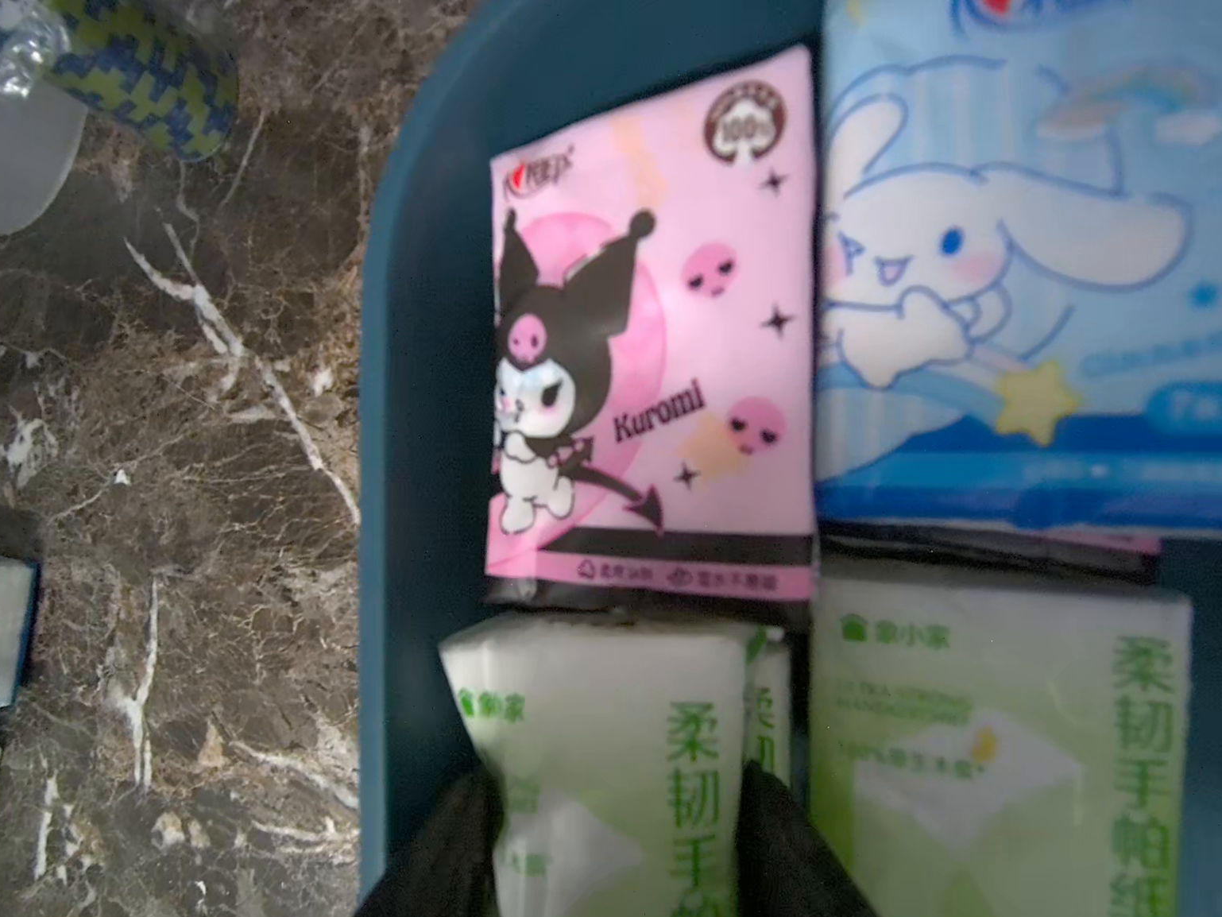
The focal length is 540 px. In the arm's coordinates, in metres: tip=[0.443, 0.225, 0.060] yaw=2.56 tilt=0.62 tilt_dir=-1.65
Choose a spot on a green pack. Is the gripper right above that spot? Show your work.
Green pack: pixel (611, 702)
Spot straight below the gripper: (610, 795)
Gap right in the image ≈ 0.007 m
Gap up in the image ≈ 0.022 m
Image right, in the arm's axes = (cos(yaw), sin(yaw)) = (cos(2.56), sin(2.56)) = (-0.836, 0.549)
Image up, in the arm's axes = (-sin(yaw), cos(yaw)) = (-0.549, -0.836)
Move = gap right × image right + gap up × image up = 0.007 × (-0.836, 0.549) + 0.022 × (-0.549, -0.836) = (-0.018, -0.015) m
Goal = tip + move = (0.443, 0.225) + (-0.018, -0.015) = (0.425, 0.210) m
Length of the move = √((-0.018)² + (-0.015)²) = 0.023 m
Lined up (within 0.02 m)? 0.023 ≥ 0.02, so no
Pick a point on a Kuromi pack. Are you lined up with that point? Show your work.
Kuromi pack: pixel (648, 330)
Spot straight below the gripper: (610, 795)
Gap right in the image ≈ 0.010 m
Gap up in the image ≈ 0.071 m
Image right, in the arm's axes = (cos(yaw), sin(yaw)) = (cos(2.56), sin(2.56)) = (-0.836, 0.549)
Image up, in the arm's axes = (-sin(yaw), cos(yaw)) = (-0.549, -0.836)
Move = gap right × image right + gap up × image up = 0.010 × (-0.836, 0.549) + 0.071 × (-0.549, -0.836) = (-0.047, -0.054) m
Goal = tip + move = (0.443, 0.225) + (-0.047, -0.054) = (0.396, 0.171) m
Length of the move = √((-0.047)² + (-0.054)²) = 0.072 m
Lined up (within 0.02 m)? 0.072 ≥ 0.02, so no
